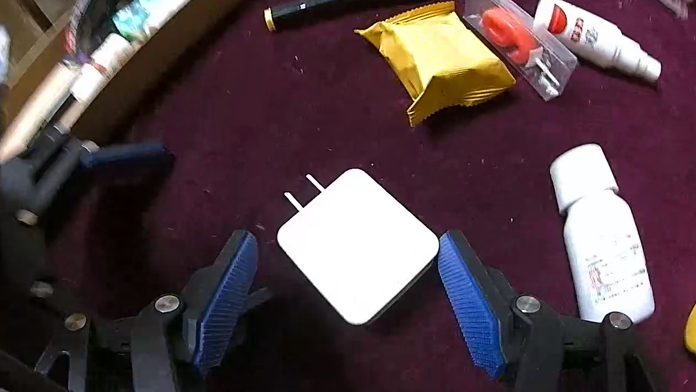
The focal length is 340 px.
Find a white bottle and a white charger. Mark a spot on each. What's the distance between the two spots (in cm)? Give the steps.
White bottle: pixel (596, 38), depth ≈ 15.8 cm
White charger: pixel (357, 242), depth ≈ 12.1 cm
Difference in the image plane ≈ 18.2 cm
Depth difference = 15.8 − 12.1 = 3.7 cm
Total distance = √(difference in the image plane² + depth difference²) = √(18.2² + 3.7²) = 18.6 cm
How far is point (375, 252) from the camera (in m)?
0.118
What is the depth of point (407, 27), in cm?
18.1
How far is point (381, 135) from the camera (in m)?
0.172
